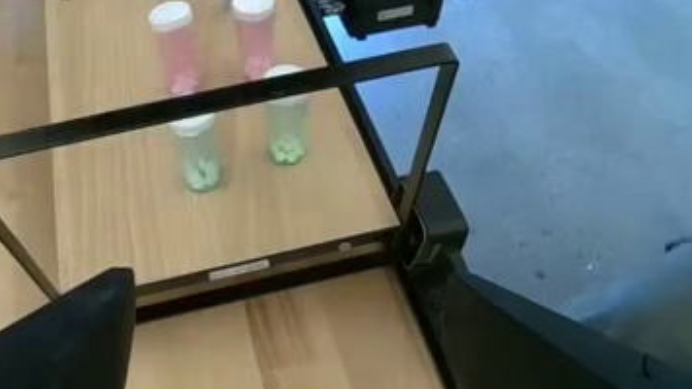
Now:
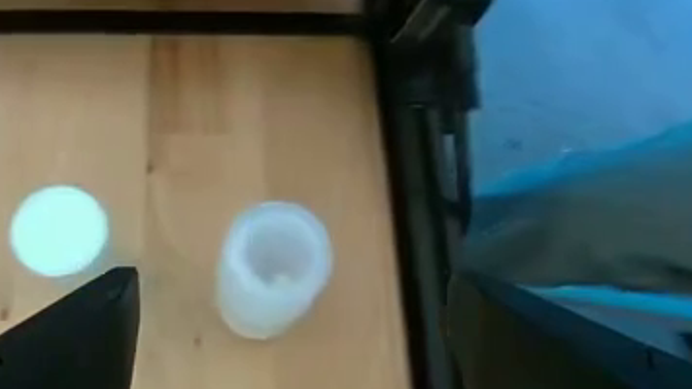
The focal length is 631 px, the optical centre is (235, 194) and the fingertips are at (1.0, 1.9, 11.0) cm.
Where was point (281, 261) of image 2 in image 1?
out of view
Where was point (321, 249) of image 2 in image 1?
out of view
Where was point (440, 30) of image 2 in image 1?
[439, 257]
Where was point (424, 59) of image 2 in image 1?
[435, 274]
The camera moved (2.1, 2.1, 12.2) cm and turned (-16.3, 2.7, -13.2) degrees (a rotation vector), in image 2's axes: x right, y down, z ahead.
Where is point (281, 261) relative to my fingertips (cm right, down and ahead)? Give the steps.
Match in image 1: out of view, so can't triangulate
Estimated depth: about 18.0 cm
Right of the camera = (x - centre x) * depth / focal length = (281 - 235) * 18.0 / 631 = 1.3 cm
Down from the camera = (y - centre y) * depth / focal length = (261 - 194) * 18.0 / 631 = 1.9 cm
Offset = (right, down, depth) - fingertips = (1.3, 1.9, 18.0) - (1.0, 1.9, 11.0) = (0.3, 0.0, 7.0) cm
Between the fingers? no
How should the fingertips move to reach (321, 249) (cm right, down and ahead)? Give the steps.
Match in image 1: out of view, so can't triangulate
Estimated depth: about 18.0 cm
Right of the camera = (x - centre x) * depth / focal length = (321 - 235) * 18.0 / 631 = 2.5 cm
Down from the camera = (y - centre y) * depth / focal length = (249 - 194) * 18.0 / 631 = 1.6 cm
Offset = (right, down, depth) - fingertips = (2.5, 1.6, 18.0) - (1.0, 1.9, 11.0) = (1.5, -0.3, 7.0) cm
Between the fingers? no
